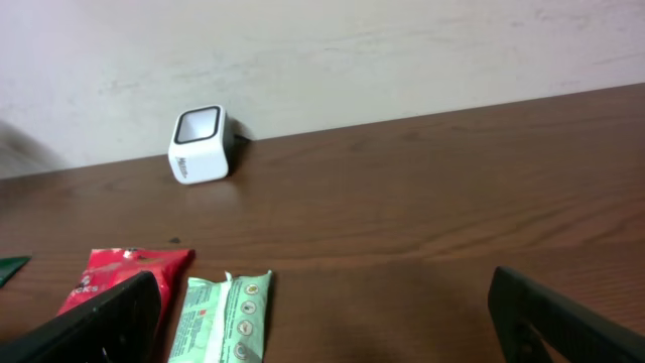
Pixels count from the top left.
Q: Work out how much the end effector should move sideways and vertically to point at the pale green packet near (220, 328). (in millimetres)
A: left: 78 mm and down: 138 mm
Q: Compute the distance from the fingertips to the red packet near (115, 263). (in millimetres)
A: 332 mm
Q: Give the along-axis distance from the fingertip plane to the pale green packet near (220, 328). (in millimetres)
A: 110 mm
